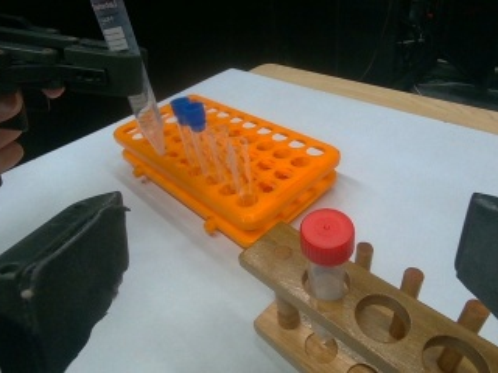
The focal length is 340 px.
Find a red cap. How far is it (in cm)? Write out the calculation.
Position in the image: (326, 226)
Edge pixels: (327, 209), (327, 264)
Apparent span = 264 − 209 = 55 px
Real span ≈ 2.2 cm
Depth = focal length × real span ÷ apparent span = 340 × 2.2 ÷ 55 = 13.6 cm
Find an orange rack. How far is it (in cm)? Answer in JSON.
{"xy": [291, 162], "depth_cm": 31.2}
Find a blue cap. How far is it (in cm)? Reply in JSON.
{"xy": [193, 111], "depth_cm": 25.5}
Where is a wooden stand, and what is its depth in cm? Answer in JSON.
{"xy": [396, 348], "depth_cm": 13.5}
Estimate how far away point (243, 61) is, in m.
1.601
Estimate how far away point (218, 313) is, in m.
0.252
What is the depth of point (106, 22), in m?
0.186
